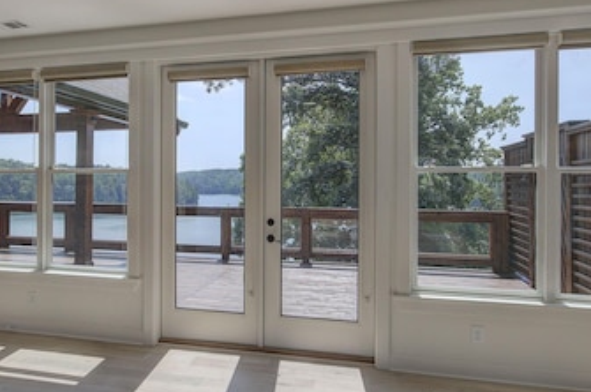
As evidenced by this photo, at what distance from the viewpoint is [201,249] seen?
394cm

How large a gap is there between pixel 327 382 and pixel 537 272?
65.3 inches

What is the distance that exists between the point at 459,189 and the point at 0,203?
400 centimetres

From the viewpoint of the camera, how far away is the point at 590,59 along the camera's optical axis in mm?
3446

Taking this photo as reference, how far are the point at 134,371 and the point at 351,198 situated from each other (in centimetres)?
204

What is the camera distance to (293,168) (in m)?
3.81

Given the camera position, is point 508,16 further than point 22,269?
No

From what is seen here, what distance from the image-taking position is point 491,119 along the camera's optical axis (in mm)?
3598

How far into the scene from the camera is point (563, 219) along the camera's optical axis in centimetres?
355

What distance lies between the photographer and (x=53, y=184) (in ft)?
13.5

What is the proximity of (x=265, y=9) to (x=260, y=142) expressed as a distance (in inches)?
39.6

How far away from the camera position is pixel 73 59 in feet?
12.9

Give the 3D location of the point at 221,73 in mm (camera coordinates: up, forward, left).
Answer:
(1003, 3797, 621)

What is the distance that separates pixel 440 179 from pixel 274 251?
4.48 ft

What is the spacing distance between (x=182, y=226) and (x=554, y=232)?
276cm

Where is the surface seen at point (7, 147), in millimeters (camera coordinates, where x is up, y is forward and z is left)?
(456, 4148, 2707)

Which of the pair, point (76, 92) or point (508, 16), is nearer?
point (508, 16)

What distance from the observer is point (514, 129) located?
141 inches

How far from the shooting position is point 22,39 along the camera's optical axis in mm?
3899

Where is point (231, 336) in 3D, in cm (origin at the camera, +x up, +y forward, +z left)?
(-114, 390, 54)
